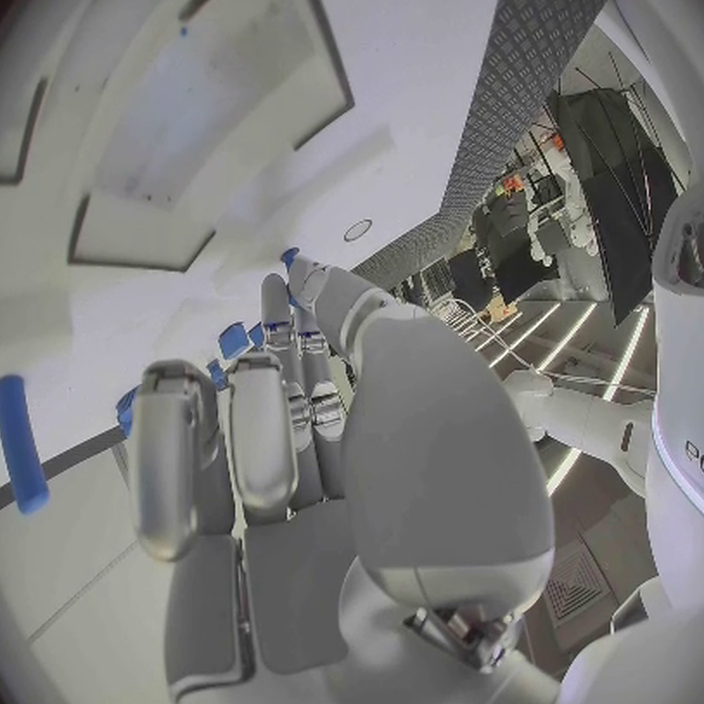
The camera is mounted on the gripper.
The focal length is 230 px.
Q1. Guess how far pixel (182, 163) is from the lens.
[A] 7.3 cm
[B] 27.4 cm
[C] 3.8 cm
[D] 14.2 cm
A1. [C] 3.8 cm

Q2. What's the range from the camera to pixel (386, 218)?
[A] 17.3 cm
[B] 5.4 cm
[C] 9.6 cm
[D] 31.1 cm
A2. [A] 17.3 cm

Q3. What is the depth value of pixel (172, 251)?
[A] 5.5 cm
[B] 9.7 cm
A3. [A] 5.5 cm

Q4. How far is pixel (435, 217) from me, looking through this camera?
[A] 38.9 cm
[B] 24.2 cm
[C] 15.1 cm
[D] 9.4 cm
A4. [B] 24.2 cm

Q5. If you measured from the camera, how much farther would pixel (249, 315) be than pixel (158, 289)?
[A] 6.6 cm
[B] 18.7 cm
[C] 9.3 cm
[D] 13.2 cm
A5. [C] 9.3 cm

Q6. I want to know how far pixel (455, 217) is from the camera.
[A] 42.9 cm
[B] 19.1 cm
[C] 12.7 cm
[D] 28.6 cm
A6. [D] 28.6 cm

